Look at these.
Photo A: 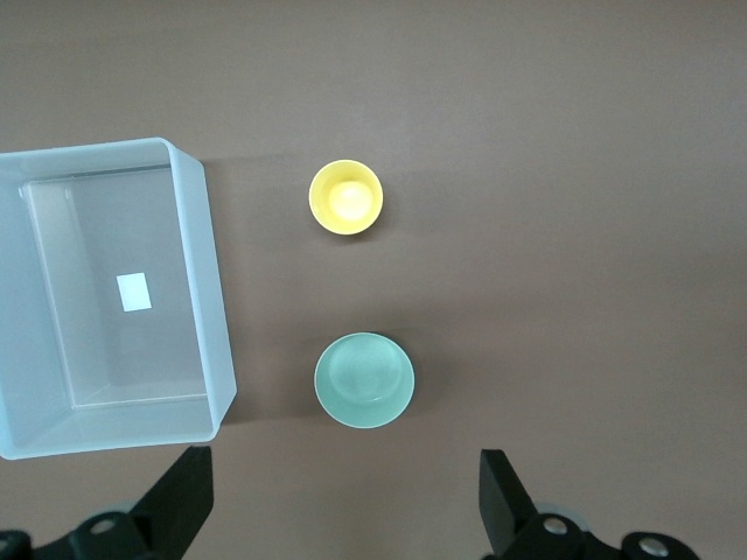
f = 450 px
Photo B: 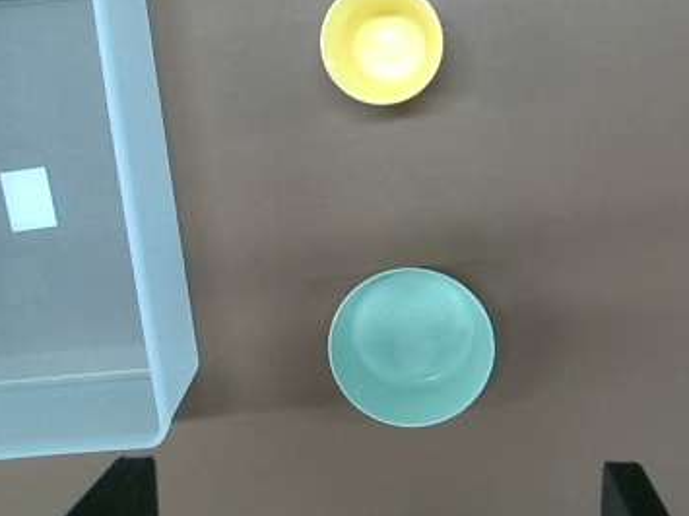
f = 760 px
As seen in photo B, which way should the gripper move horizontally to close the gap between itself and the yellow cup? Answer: Left
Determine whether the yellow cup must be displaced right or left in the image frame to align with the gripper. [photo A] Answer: Right
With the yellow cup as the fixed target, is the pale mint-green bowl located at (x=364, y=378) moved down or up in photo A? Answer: Up
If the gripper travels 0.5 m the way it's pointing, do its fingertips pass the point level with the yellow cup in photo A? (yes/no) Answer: Yes
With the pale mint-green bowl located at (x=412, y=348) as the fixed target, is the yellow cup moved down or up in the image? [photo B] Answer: Down
